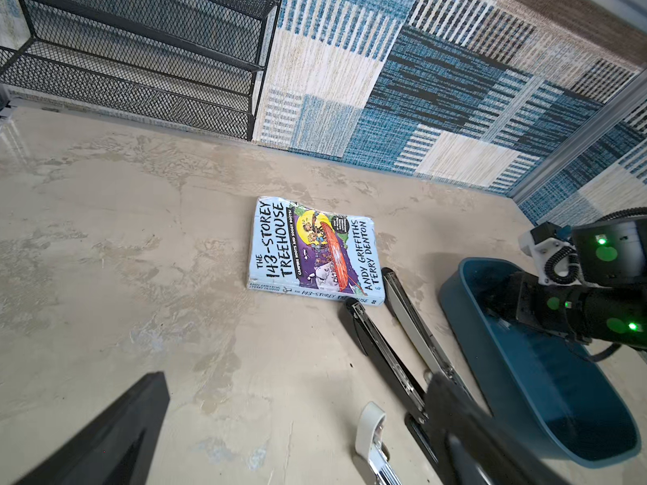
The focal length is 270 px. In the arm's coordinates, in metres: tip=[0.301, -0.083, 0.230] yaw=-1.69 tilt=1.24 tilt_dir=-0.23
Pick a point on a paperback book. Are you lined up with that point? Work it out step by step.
Paperback book: at (311, 251)
Going straight down, the gripper lands at: (221, 464)
Error right in the picture ≈ 0.085 m
Error up in the picture ≈ 0.222 m
Picture right, in the arm's axes = (cos(yaw), sin(yaw)) = (cos(-1.69), sin(-1.69)) = (-0.119, -0.993)
Picture up, in the arm's axes = (-sin(yaw), cos(yaw)) = (0.993, -0.119)
Move = error right · picture right + error up · picture up = 0.085 · (-0.119, -0.993) + 0.222 · (0.993, -0.119) = (0.210, -0.111) m
Goal = tip + move = (0.301, -0.083) + (0.210, -0.111) = (0.511, -0.194) m
Length of the move = √(0.210² + (-0.111)²) = 0.238 m
Lined up (within 0.02 m)? 0.238 ≥ 0.02, so no
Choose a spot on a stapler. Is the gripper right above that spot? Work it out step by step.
Stapler: at (384, 349)
Going straight down, the gripper lands at: (221, 464)
Error right in the picture ≈ 0.174 m
Error up in the picture ≈ 0.101 m
Picture right, in the arm's axes = (cos(yaw), sin(yaw)) = (cos(-1.69), sin(-1.69)) = (-0.119, -0.993)
Picture up, in the arm's axes = (-sin(yaw), cos(yaw)) = (0.993, -0.119)
Move = error right · picture right + error up · picture up = 0.174 · (-0.119, -0.993) + 0.101 · (0.993, -0.119) = (0.080, -0.185) m
Goal = tip + move = (0.301, -0.083) + (0.080, -0.185) = (0.381, -0.268) m
Length of the move = √(0.080² + (-0.185)²) = 0.202 m
Lined up (within 0.02 m)? 0.202 ≥ 0.02, so no
